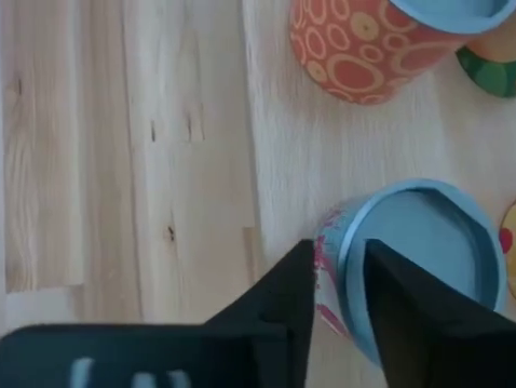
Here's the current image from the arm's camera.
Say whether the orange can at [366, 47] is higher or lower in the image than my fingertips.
Higher
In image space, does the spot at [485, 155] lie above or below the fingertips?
Above
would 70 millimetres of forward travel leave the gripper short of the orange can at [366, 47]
No
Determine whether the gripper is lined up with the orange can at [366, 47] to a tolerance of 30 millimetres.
No
